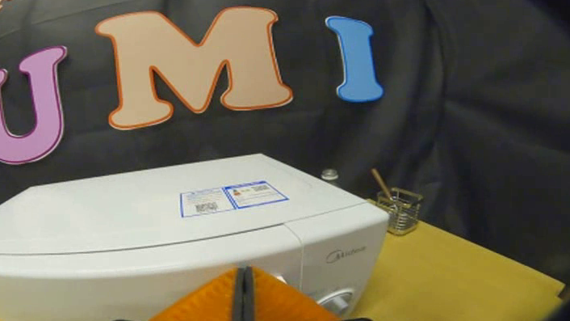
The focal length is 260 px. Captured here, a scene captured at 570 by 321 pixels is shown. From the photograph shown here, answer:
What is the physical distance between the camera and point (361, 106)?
2.062 ft

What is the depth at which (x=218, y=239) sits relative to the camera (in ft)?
0.508

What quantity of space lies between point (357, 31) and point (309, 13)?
5.51 inches

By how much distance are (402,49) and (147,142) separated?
72.7 cm

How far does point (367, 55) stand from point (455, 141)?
43.6 centimetres

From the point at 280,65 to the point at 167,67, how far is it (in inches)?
9.02

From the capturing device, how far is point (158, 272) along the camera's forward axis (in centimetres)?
12.1

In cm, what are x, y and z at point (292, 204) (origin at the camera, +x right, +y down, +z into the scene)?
(0.7, 4.0, 21.0)

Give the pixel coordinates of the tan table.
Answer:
(464, 282)

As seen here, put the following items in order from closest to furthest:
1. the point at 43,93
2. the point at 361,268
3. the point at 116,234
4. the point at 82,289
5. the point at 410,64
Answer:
the point at 82,289
the point at 116,234
the point at 361,268
the point at 43,93
the point at 410,64

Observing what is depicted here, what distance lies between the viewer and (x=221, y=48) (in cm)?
44.9

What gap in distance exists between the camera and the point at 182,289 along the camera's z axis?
0.418 ft

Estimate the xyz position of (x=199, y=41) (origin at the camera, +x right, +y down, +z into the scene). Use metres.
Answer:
(-0.152, -0.264, 0.430)

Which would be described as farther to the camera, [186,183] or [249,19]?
[249,19]

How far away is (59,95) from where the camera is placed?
331mm

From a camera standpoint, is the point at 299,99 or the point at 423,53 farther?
the point at 423,53

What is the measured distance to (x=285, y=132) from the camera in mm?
548

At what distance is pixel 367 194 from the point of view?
2.252 ft
